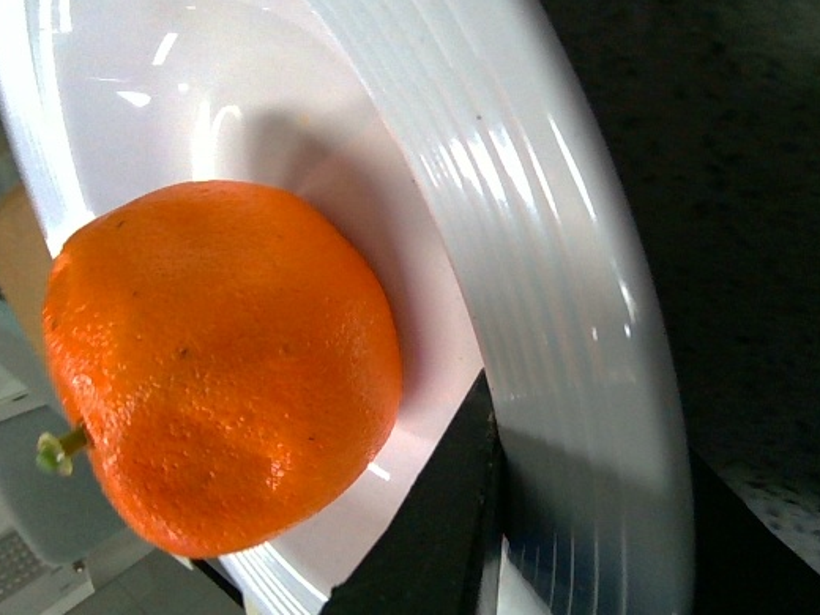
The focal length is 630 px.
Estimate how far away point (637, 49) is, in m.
0.084
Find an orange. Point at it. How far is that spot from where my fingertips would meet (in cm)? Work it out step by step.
Where the fingertips would meet: pixel (535, 385), depth ≈ 10.0 cm
Orange: pixel (219, 363), depth ≈ 10.5 cm
Ahead = object depth − fingertip depth = 10.5 − 10.0 = 0.5 cm
Right of the fingertips ≈ -5.3 cm
Down from the fingertips ≈ -0.2 cm
Distance = √(ahead² + right² + down²) = √(0.5² + (-5.3)² + (-0.2)²) = 5.3 cm
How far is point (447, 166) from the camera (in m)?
0.067
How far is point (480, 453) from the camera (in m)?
0.078
